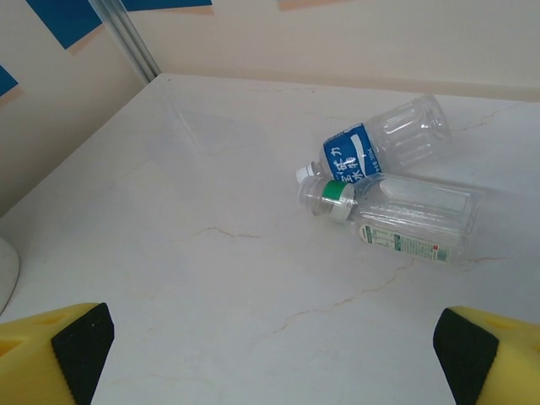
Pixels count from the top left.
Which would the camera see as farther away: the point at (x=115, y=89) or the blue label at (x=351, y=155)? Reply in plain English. Of the point at (x=115, y=89) and the blue label at (x=351, y=155), the one farther from the camera is the point at (x=115, y=89).
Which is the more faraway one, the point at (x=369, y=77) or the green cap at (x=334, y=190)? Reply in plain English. Of the point at (x=369, y=77) and the green cap at (x=334, y=190), the more remote from the camera is the point at (x=369, y=77).
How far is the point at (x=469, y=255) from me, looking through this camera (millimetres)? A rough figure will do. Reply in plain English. The camera's distance to the point at (x=469, y=255) comes out to 291 millimetres.
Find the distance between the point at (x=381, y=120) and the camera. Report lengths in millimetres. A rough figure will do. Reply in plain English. In camera coordinates, the point at (x=381, y=120) has a depth of 335 millimetres.
